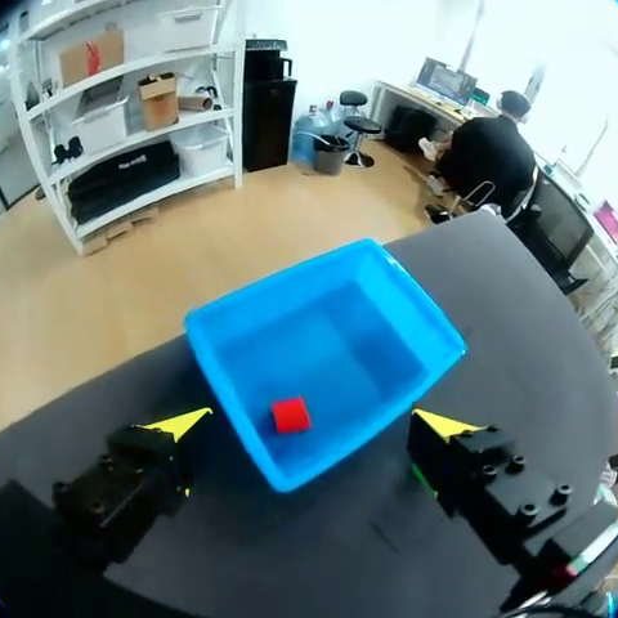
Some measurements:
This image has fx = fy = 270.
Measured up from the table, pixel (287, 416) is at 3.7 cm.
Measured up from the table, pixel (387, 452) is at 0.0 cm.
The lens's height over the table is 27.6 cm.
